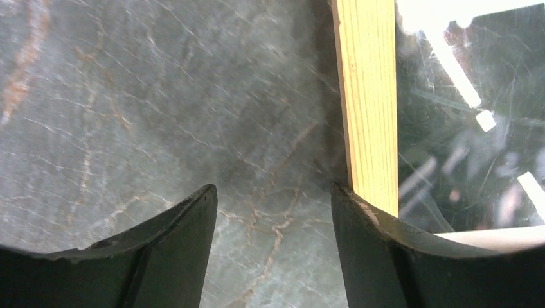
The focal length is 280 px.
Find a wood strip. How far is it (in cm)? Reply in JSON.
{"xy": [364, 18], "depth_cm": 11.6}
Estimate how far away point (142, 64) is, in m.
0.136
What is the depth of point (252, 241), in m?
0.171
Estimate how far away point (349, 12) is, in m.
0.115
